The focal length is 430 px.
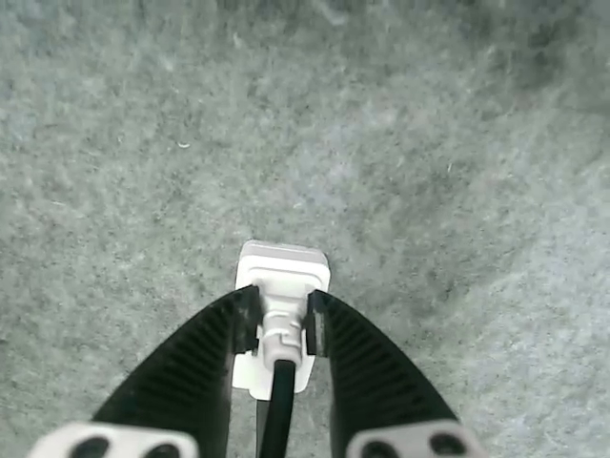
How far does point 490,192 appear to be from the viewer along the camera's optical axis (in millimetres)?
121

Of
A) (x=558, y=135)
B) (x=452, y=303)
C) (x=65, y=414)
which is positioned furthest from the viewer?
(x=65, y=414)

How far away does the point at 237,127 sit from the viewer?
11.9cm

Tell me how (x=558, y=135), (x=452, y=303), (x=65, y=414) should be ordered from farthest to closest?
(x=65, y=414) > (x=452, y=303) > (x=558, y=135)

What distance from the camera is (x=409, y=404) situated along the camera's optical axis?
0.09m

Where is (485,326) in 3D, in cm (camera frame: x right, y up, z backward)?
(5.7, -3.2, -14.1)

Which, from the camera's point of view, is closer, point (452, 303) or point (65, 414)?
point (452, 303)

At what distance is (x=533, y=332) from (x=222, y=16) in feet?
0.43

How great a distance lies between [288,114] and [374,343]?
6.4 cm

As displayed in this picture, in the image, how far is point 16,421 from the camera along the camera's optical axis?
18.5 cm

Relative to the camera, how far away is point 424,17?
10.3 cm

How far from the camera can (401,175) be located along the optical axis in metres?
0.12

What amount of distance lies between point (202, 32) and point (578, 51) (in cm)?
9.2

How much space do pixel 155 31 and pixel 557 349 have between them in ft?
0.51

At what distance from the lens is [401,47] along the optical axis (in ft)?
0.35

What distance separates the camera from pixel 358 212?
0.13 metres

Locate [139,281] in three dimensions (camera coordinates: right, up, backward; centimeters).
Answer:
(-5.8, -1.7, -14.5)

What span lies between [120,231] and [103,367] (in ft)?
0.20

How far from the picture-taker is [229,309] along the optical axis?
4.56 inches

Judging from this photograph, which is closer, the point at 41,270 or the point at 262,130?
the point at 262,130

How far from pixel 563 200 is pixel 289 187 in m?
0.08

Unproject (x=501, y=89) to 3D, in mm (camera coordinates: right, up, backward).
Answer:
(47, 35, -109)

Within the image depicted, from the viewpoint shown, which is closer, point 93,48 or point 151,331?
point 93,48
